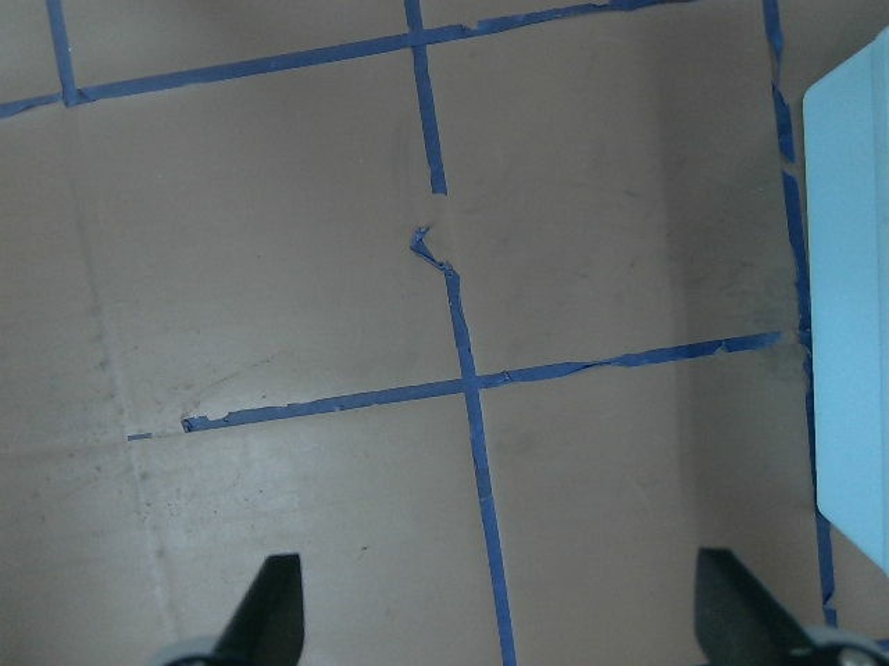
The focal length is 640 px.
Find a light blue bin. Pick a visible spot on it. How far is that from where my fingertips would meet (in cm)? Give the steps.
Where the fingertips would meet: pixel (496, 570), depth ~ 16.0 cm
Light blue bin: pixel (848, 104), depth ~ 38.8 cm
Forward = object depth - fingertip depth = 38.8 - 16.0 = 22.8 cm
Right of the fingertips ~ 22.9 cm
Down from the fingertips ~ -19.6 cm
Total distance = sqrt(forward**2 + right**2 + down**2) = sqrt(22.8**2 + 22.9**2 + (-19.6)**2) = 37.8 cm
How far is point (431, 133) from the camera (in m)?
0.440
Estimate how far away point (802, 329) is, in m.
0.451
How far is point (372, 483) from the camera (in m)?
0.468
